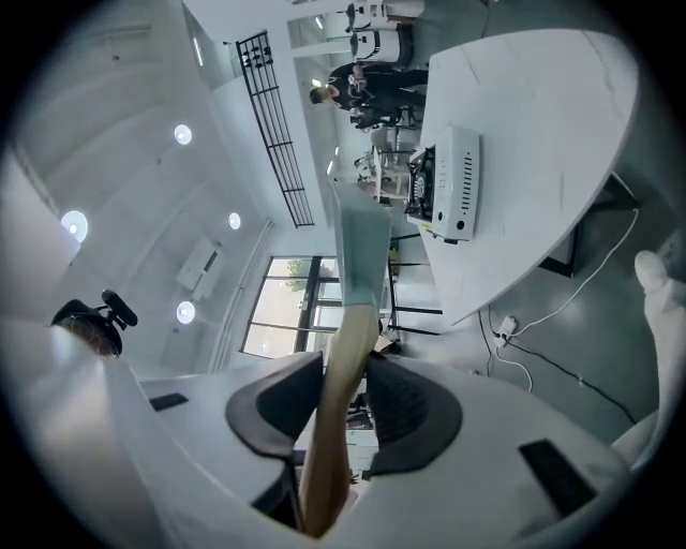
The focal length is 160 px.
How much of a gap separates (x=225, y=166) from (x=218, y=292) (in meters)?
3.88

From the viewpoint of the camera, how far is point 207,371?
3163 mm

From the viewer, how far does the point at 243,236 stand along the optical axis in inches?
208.11

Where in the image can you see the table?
[535,129]

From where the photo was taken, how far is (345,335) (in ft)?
0.32

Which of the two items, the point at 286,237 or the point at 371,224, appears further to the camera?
the point at 286,237

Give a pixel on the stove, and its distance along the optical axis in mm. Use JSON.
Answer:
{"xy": [450, 182], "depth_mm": 299}

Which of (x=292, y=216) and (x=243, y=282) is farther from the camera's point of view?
(x=292, y=216)

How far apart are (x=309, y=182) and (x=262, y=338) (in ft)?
16.22

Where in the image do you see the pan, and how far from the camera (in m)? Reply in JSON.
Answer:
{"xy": [363, 251], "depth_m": 0.099}

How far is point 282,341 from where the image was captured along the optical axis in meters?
4.21

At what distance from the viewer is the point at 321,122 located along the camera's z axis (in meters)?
3.50

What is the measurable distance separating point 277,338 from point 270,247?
353.6 centimetres

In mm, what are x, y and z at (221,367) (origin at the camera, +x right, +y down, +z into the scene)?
(-3405, 2692, 3448)

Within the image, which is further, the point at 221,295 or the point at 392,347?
the point at 221,295

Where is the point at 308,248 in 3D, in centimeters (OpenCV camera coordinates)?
(-131.8, -82.7, 585.1)

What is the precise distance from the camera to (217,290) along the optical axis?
164.37 inches

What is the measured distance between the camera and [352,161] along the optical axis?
452.3cm

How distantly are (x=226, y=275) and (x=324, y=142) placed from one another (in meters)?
5.12

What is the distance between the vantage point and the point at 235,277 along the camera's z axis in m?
4.76

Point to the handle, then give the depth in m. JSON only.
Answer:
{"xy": [340, 364], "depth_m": 0.092}
